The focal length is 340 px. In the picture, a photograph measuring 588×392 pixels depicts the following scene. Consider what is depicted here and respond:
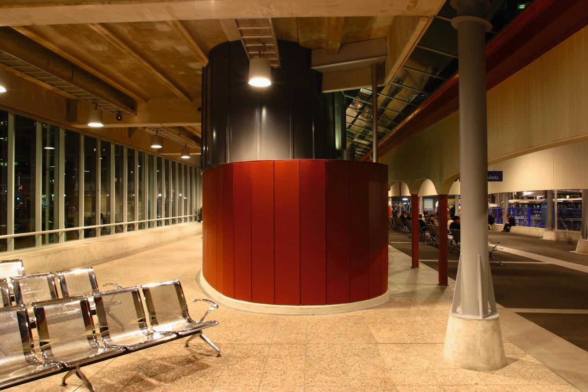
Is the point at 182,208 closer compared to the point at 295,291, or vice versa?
the point at 295,291

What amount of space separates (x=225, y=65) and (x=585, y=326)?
26.0 feet

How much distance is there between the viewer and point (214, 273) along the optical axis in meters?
6.63

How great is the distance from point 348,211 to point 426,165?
14.4 feet

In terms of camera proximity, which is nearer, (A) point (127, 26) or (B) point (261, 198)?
(B) point (261, 198)

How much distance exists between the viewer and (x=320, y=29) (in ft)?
22.4

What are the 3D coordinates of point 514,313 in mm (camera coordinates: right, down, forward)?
(3624, 1935, 5648)

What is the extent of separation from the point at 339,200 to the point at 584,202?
14.7m

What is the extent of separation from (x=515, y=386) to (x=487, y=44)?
4.59m

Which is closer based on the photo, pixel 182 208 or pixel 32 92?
pixel 32 92

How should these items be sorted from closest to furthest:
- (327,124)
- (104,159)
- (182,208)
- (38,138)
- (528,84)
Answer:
(528,84)
(327,124)
(38,138)
(104,159)
(182,208)

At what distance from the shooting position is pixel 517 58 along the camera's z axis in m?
4.98

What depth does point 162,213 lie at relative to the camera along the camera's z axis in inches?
739

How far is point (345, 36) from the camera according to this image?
7141 millimetres

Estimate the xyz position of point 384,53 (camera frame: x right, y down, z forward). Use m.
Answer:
(1.90, -2.98, 7.20)

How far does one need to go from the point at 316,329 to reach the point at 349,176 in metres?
2.46

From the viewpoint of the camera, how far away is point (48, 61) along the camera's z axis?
8047 millimetres

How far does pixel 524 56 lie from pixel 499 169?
1687 centimetres

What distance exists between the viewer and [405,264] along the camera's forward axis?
1034 cm

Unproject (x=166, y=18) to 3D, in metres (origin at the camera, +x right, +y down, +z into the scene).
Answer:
(-1.67, -2.33, 4.51)

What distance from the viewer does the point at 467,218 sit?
3990 mm

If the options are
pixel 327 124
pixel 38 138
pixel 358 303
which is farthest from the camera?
pixel 38 138

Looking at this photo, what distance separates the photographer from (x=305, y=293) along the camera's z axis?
5.56 metres
